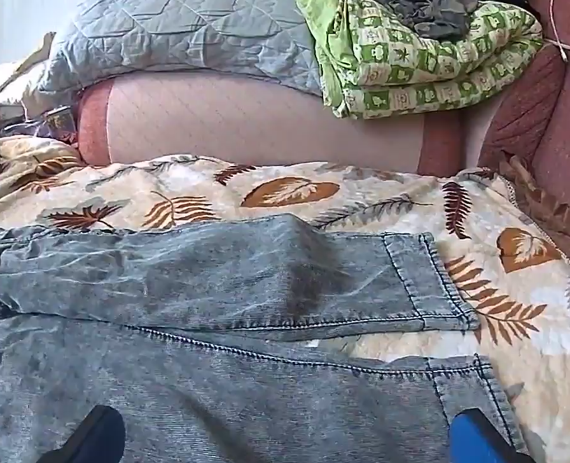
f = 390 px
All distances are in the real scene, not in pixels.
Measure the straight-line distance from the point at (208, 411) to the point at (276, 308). about 10.9 centimeters
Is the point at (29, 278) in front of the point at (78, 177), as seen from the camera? yes
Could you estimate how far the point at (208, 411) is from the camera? about 25.3 centimeters
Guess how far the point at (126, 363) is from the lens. about 28.3 centimeters
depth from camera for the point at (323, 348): about 31.9 centimeters
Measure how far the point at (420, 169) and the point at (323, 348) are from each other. about 53.7 centimeters
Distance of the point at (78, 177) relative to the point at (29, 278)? about 39.5 centimeters
